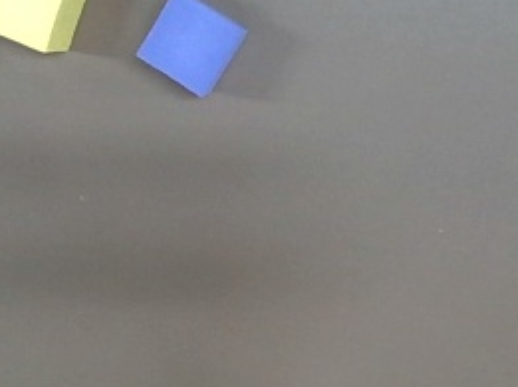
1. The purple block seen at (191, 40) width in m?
0.062 metres or so.
